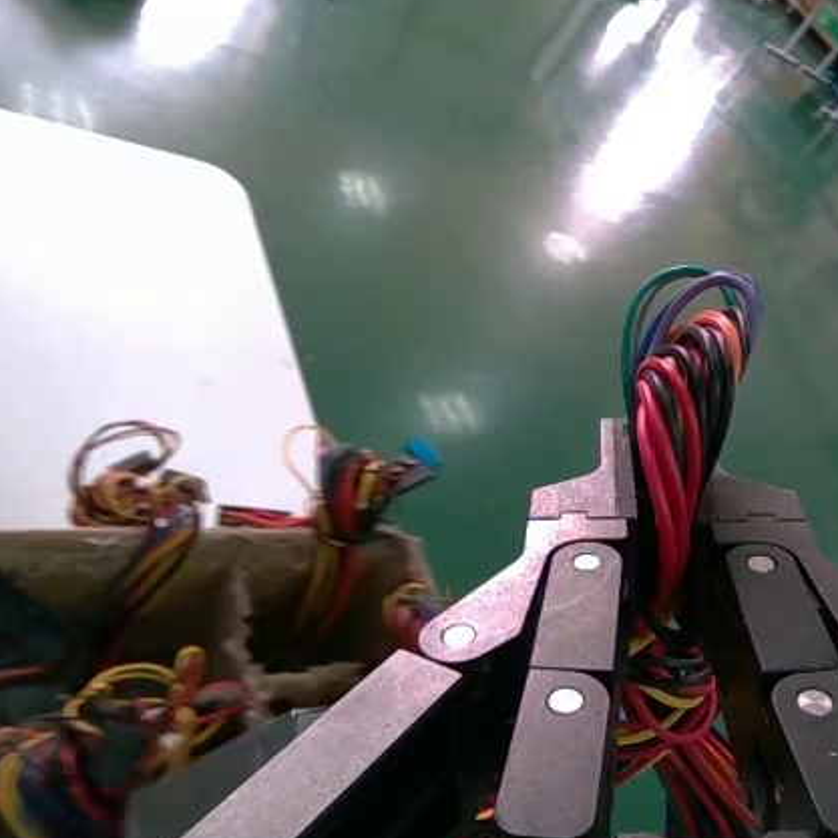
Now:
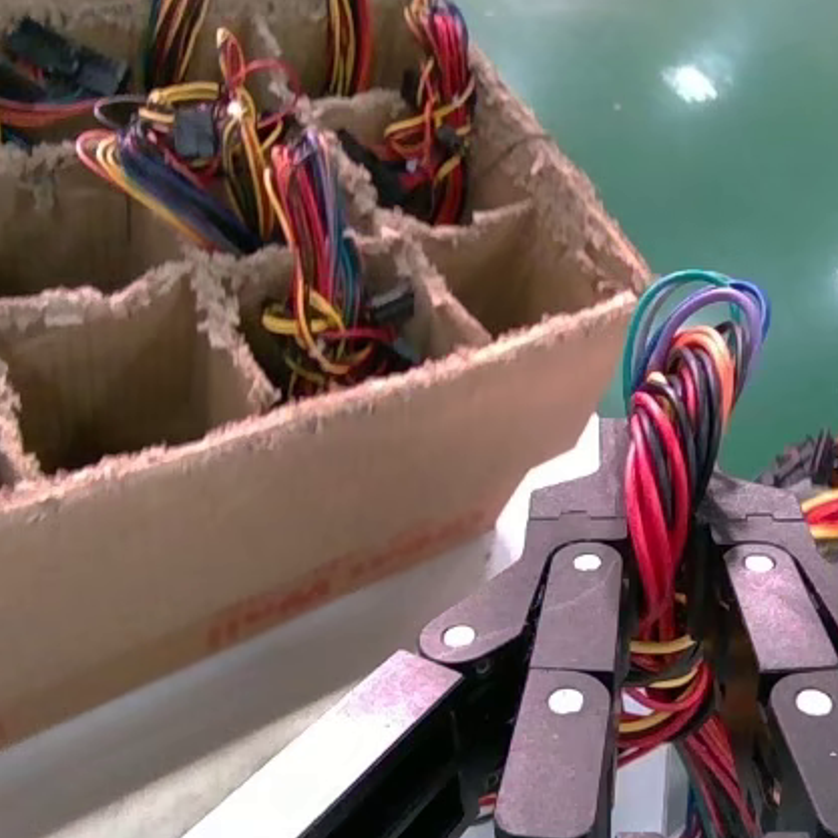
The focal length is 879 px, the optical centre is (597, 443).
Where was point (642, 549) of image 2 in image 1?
moved
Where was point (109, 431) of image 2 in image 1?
out of view
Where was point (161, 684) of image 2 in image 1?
out of view
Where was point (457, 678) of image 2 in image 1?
on the gripper
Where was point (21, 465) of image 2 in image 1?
out of view
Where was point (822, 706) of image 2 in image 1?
on the gripper
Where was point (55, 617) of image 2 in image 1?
out of view
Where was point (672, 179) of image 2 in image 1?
hidden
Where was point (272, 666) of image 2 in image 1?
out of view
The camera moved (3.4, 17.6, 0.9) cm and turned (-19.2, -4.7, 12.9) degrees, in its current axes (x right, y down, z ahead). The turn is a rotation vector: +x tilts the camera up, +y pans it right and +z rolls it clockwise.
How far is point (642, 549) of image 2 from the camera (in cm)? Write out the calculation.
Match in image 1: it moved, so can't triangulate
Estimated depth ≈ 12.7 cm
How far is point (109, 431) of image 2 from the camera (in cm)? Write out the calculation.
Match in image 1: out of view, so can't triangulate
Estimated depth ≈ 42.9 cm
